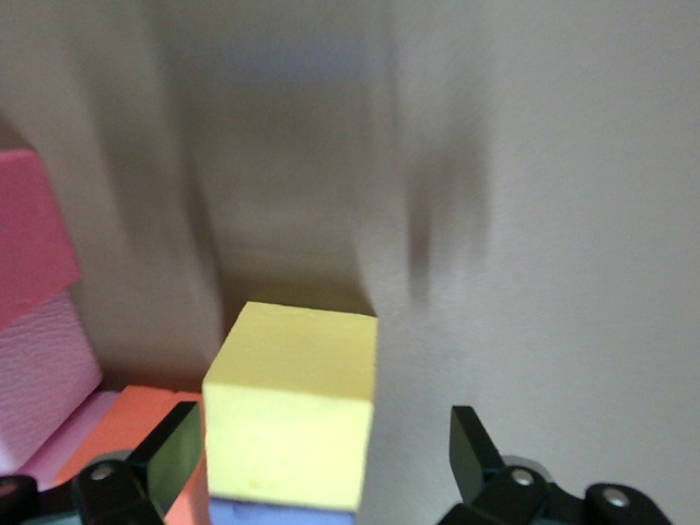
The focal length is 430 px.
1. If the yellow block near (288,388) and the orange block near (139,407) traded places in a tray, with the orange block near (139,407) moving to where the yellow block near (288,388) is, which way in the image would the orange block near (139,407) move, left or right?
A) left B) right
B)
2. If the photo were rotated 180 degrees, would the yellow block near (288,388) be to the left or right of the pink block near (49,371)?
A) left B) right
A)
